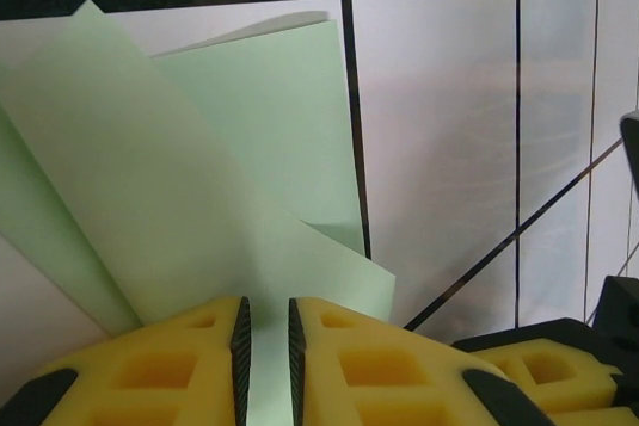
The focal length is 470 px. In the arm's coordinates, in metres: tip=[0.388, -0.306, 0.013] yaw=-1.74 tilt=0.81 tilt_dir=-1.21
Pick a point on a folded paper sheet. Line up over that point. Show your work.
Folded paper sheet: at (180, 167)
Going straight down, the gripper lands at: (254, 310)
Offset right in the picture ≈ -0.018 m
Offset up in the picture ≈ 0.031 m
Picture right, in the arm's axes = (cos(yaw), sin(yaw)) = (cos(-1.74), sin(-1.74)) = (-0.168, -0.986)
Picture up, in the arm's axes = (-sin(yaw), cos(yaw)) = (0.986, -0.168)
Move = offset right × picture right + offset up × picture up = -0.018 × (-0.168, -0.986) + 0.031 × (0.986, -0.168) = (0.034, 0.013) m
Target = tip + move = (0.388, -0.306) + (0.034, 0.013) = (0.422, -0.293) m
Length of the move = √(0.034² + 0.013²) = 0.036 m
Lined up already (within 0.02 m)? 0.036 ≥ 0.02, so no
